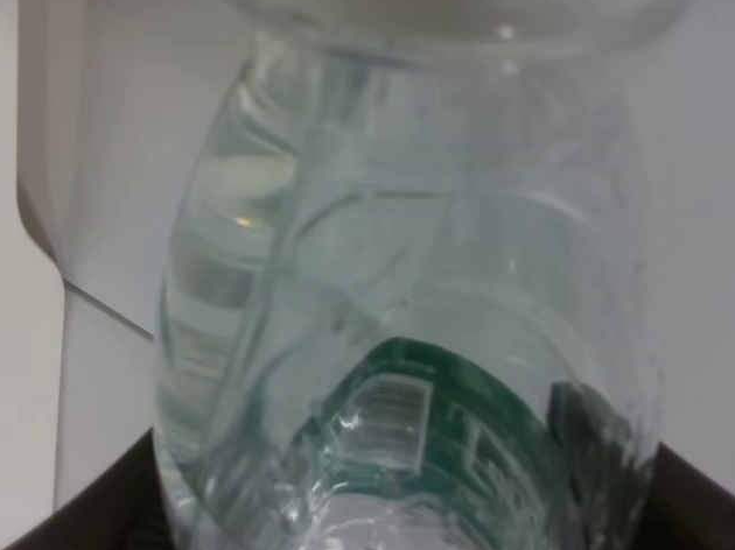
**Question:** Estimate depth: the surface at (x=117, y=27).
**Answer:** The surface at (x=117, y=27) sits about 24.3 centimetres away.

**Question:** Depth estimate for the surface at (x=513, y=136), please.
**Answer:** Estimated at 25.2 centimetres.

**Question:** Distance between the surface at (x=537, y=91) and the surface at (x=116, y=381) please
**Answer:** Best guess: 19.9 centimetres.

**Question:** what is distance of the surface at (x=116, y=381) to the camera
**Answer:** 29.3 centimetres from the camera.

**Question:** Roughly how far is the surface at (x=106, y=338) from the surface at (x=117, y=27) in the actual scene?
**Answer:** roughly 12.0 centimetres

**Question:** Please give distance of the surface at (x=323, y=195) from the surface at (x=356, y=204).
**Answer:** The distance is about 1.3 centimetres.

